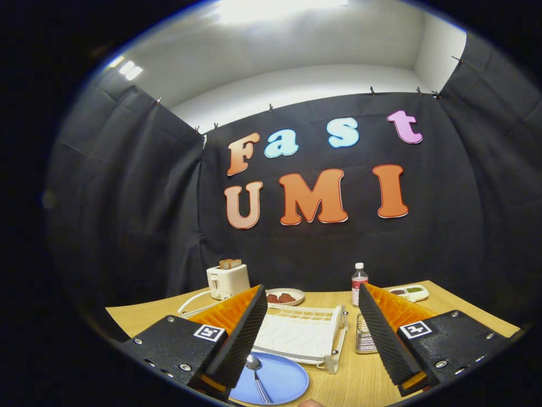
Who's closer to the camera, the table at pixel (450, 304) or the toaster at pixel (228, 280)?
the table

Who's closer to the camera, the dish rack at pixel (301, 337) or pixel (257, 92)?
the dish rack at pixel (301, 337)

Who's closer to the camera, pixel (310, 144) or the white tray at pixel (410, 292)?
the white tray at pixel (410, 292)

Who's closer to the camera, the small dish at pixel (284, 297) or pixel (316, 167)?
the small dish at pixel (284, 297)

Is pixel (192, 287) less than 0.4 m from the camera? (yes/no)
no

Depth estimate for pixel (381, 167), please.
823 mm

